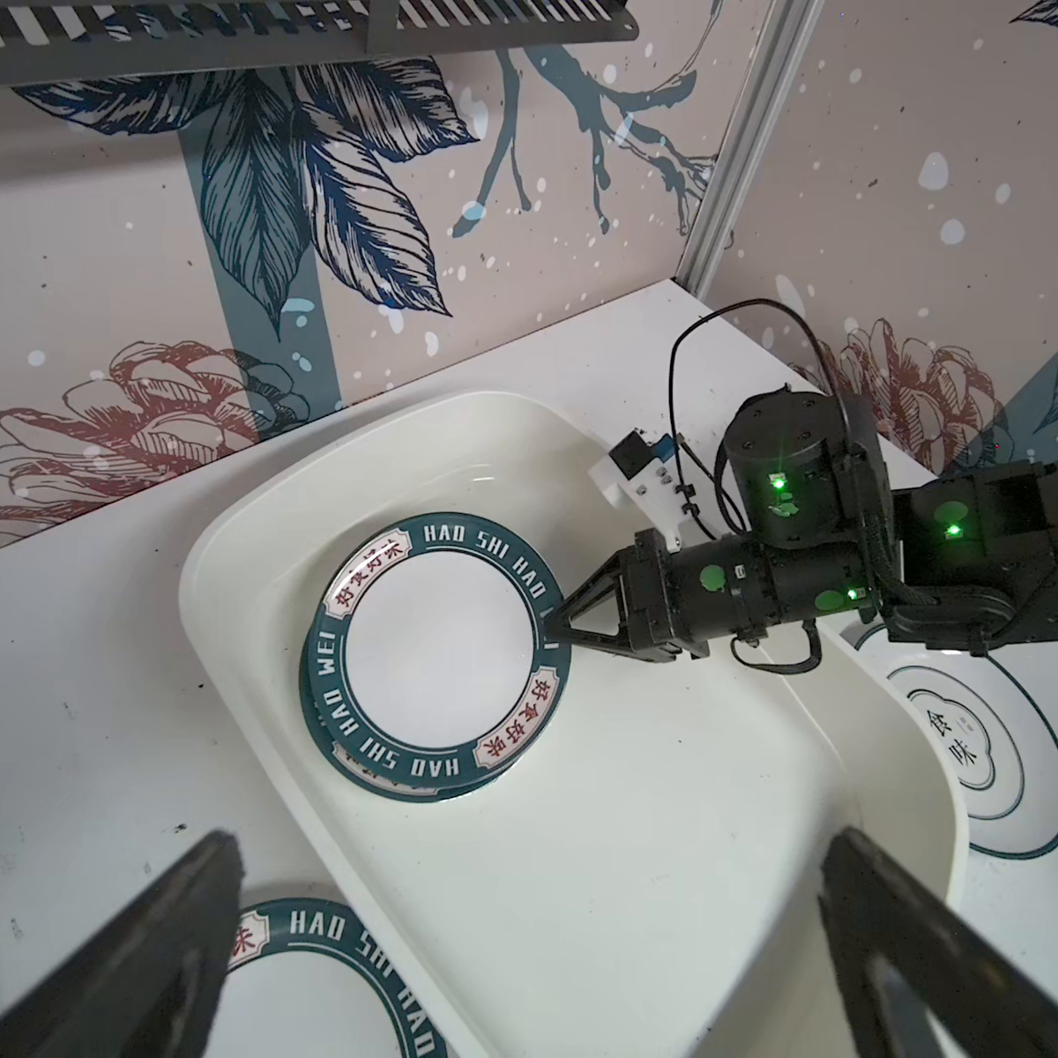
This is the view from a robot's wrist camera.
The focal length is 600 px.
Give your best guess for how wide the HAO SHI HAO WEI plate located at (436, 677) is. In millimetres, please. approximately 184mm
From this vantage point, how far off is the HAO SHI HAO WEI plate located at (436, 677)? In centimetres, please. approximately 42.9cm
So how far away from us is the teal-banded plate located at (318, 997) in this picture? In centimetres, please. approximately 32.6cm
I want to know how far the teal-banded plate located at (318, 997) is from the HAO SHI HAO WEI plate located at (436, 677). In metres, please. approximately 0.179m
